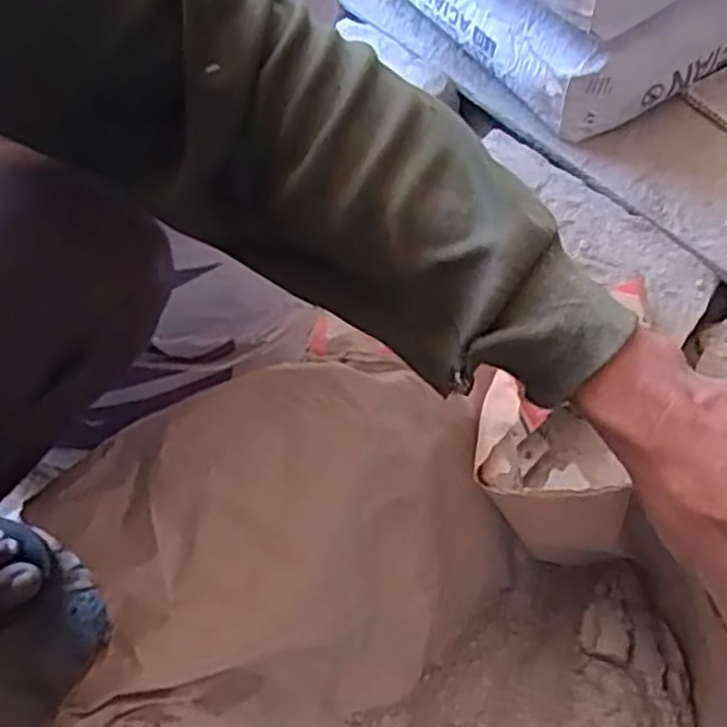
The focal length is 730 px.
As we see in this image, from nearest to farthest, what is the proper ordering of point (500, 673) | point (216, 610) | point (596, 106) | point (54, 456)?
point (216, 610) < point (500, 673) < point (54, 456) < point (596, 106)

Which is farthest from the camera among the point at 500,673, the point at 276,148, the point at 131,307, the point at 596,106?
the point at 596,106

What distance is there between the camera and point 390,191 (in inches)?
10.89

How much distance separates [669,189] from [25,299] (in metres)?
0.648

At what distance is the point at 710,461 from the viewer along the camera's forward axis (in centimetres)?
24.5

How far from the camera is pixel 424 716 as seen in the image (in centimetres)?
58.5

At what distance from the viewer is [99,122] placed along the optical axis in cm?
27.6

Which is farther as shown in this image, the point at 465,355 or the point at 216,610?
the point at 216,610

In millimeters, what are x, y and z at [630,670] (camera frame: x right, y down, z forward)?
(190, 217, 504)

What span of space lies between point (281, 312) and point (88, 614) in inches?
12.19

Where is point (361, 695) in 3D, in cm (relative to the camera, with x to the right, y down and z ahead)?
(0.1, 26.5, 59.6)

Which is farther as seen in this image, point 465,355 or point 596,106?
point 596,106

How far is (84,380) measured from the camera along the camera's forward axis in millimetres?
376

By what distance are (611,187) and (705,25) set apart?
0.641ft

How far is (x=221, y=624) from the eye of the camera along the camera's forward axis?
1.541 feet

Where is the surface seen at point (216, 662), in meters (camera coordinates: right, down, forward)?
(-0.088, 0.183, 0.468)

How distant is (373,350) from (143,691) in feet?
0.819

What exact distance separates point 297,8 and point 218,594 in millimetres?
345

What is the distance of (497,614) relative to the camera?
608mm

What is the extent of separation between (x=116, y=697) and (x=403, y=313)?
0.317m

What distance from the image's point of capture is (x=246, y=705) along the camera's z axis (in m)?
0.514

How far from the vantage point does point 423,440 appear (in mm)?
507
